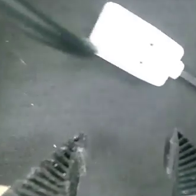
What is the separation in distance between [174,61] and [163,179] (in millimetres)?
99

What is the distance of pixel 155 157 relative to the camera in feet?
0.664

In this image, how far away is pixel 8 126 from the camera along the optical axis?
0.630ft

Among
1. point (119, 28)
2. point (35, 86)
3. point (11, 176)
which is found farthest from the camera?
point (11, 176)

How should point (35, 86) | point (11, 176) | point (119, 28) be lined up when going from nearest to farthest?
point (119, 28), point (35, 86), point (11, 176)

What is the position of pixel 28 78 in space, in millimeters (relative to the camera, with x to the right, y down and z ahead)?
(-45, -12, 179)

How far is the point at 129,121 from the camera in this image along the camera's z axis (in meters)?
0.191

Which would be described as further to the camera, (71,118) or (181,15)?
(71,118)

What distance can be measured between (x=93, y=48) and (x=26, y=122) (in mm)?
71

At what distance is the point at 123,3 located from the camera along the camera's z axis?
161 millimetres

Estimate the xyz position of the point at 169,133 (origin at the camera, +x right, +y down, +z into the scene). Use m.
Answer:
(0.053, 0.026, 0.195)

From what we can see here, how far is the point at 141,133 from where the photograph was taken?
0.195 metres

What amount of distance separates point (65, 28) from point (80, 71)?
2.8 cm

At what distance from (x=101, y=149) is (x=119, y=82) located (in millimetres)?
54

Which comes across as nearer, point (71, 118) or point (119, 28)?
point (119, 28)

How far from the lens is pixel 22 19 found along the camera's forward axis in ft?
0.541

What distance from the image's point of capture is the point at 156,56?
0.165 m

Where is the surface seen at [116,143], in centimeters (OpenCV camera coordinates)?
(1.4, 3.4, 19.7)

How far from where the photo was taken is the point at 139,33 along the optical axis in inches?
6.30

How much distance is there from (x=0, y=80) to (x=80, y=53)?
0.055 m

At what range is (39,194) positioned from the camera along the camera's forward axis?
0.301 ft

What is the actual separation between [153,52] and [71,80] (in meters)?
0.056
